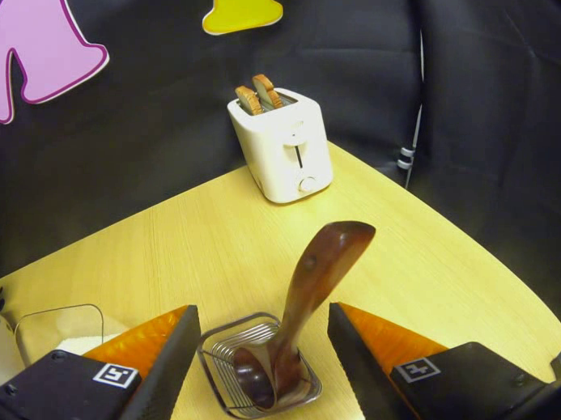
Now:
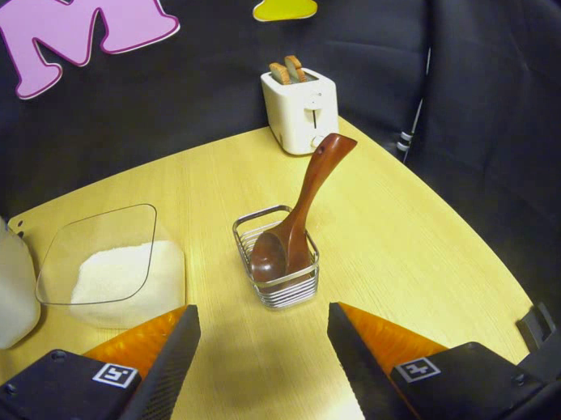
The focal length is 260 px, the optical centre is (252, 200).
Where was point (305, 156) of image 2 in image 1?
[291, 204]
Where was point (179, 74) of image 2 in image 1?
[124, 116]
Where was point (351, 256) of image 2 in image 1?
hidden
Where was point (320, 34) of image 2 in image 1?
[293, 42]
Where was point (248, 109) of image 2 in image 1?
[218, 148]
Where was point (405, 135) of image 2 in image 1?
[406, 151]
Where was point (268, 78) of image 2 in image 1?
[235, 108]
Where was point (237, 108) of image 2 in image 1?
[205, 147]
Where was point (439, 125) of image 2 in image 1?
[445, 136]
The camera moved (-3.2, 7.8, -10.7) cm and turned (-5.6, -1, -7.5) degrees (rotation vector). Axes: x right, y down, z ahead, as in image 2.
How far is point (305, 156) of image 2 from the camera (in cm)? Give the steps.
Match in image 1: (291, 204)
Lens distortion: too large to triangulate
Depth ≈ 55.3 cm
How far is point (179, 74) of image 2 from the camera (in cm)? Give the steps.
Match in image 1: (124, 116)
Lens distortion: too large to triangulate
Depth ≈ 48.2 cm
